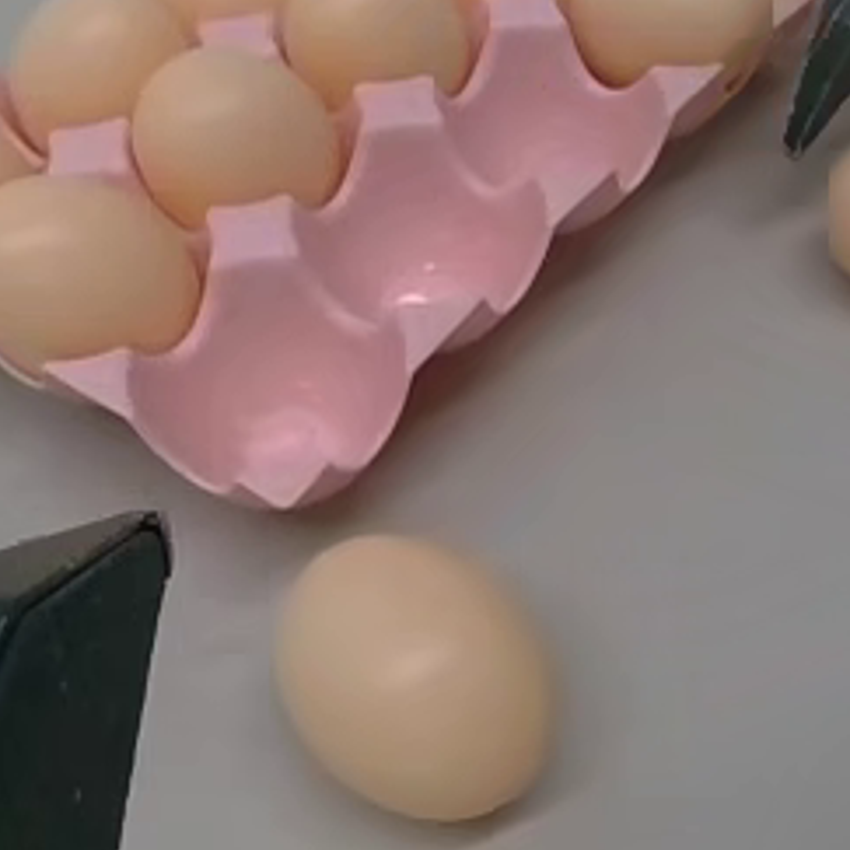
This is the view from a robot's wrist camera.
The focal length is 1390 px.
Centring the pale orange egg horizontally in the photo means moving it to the right.
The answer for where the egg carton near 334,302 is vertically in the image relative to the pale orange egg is down.
